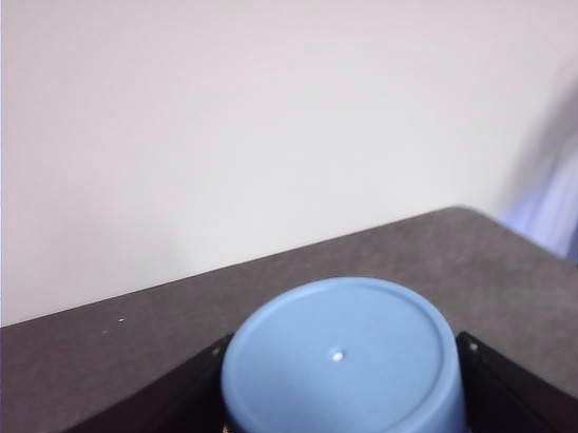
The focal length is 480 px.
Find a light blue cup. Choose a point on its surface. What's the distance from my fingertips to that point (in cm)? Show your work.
Where the fingertips would meet: at (345, 350), depth ≈ 13.3 cm
Light blue cup: at (343, 395), depth ≈ 9.9 cm
Ahead = object depth − fingertip depth = 9.9 − 13.3 = -3.4 cm
Right of the fingertips ≈ 0.0 cm
Down from the fingertips ≈ 0.2 cm
Straight-line distance = √(ahead² + right² + down²) = √((-3.4)² + 0.0² + 0.2²) = 3.4 cm
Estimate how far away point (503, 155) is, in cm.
110.7
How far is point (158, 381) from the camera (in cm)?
10.2
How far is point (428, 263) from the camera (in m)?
0.90
